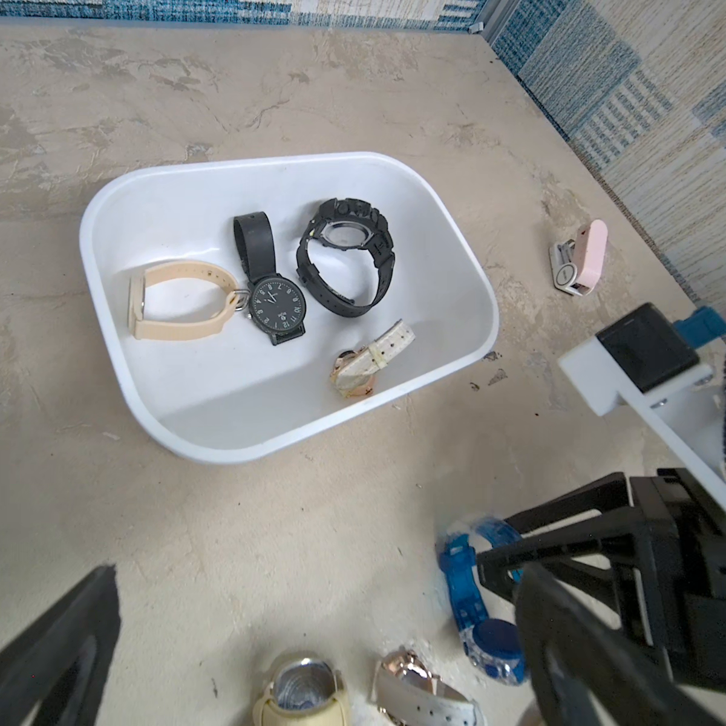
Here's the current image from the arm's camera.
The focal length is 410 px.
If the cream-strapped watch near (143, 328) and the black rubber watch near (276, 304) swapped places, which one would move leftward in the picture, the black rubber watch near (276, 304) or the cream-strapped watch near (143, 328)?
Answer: The black rubber watch.
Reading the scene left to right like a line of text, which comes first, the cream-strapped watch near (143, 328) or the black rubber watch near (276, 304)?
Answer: The cream-strapped watch.
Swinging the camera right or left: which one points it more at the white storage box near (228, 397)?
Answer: Left.
